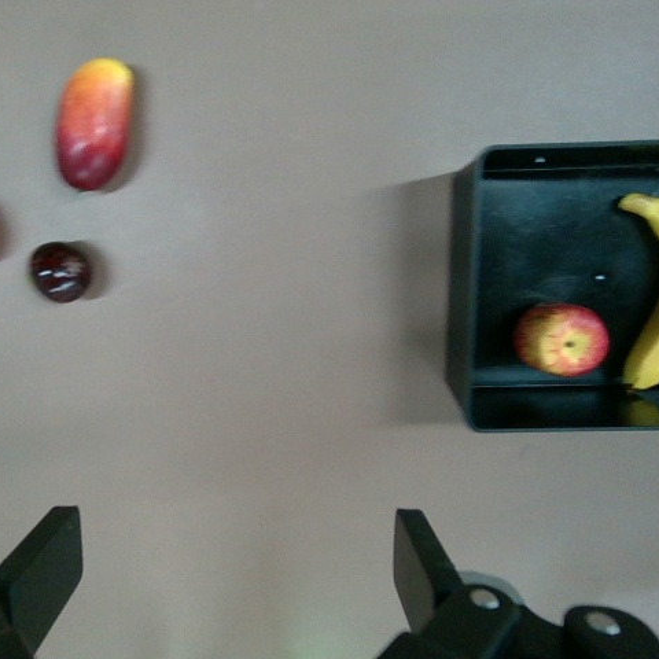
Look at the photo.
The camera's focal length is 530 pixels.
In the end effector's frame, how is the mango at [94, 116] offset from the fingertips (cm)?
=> 14.8 cm left, 23.0 cm up, 32.9 cm forward
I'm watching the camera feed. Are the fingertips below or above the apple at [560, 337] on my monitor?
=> below
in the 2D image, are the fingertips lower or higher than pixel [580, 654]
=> higher
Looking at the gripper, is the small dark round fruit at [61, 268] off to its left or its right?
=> left
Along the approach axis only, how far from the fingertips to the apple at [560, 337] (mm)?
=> roughly 324 mm
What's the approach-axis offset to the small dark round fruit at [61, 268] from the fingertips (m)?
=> roughly 0.352 m
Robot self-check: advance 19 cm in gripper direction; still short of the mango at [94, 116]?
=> yes
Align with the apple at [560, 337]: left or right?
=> right
